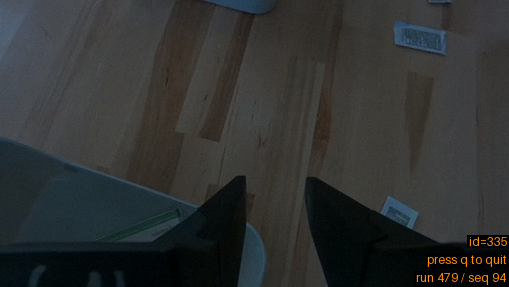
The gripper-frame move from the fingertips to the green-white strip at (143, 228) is 11 centimeters left, 9 centimeters down and 9 centimeters forward.
